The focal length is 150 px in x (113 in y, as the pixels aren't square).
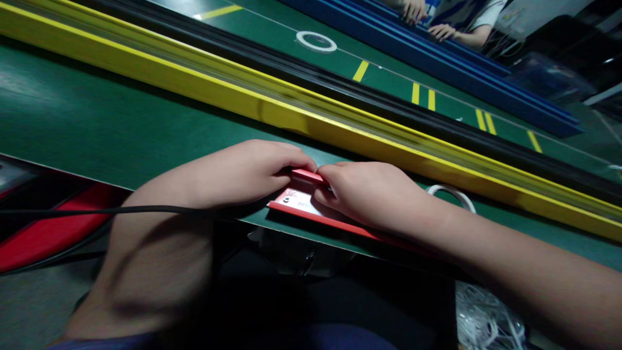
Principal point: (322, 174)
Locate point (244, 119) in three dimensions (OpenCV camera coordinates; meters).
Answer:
(-0.121, -0.113, 0.232)

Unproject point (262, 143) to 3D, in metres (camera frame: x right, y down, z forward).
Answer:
(-0.058, -0.039, 0.145)

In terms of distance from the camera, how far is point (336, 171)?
0.155 m

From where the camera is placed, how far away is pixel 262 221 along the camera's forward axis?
0.177m

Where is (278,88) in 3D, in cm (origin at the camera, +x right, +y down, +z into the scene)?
(-6.5, -17.1, 22.7)

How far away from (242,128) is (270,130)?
39 mm

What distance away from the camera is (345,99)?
256mm

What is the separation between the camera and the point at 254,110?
0.213 metres

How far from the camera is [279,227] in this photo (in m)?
0.179

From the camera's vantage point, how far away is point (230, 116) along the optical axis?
0.753ft

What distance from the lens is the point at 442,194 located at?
11.80 inches

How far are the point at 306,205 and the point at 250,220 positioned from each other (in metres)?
0.068

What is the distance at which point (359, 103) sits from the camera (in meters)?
0.258

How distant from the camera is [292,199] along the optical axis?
19.6cm
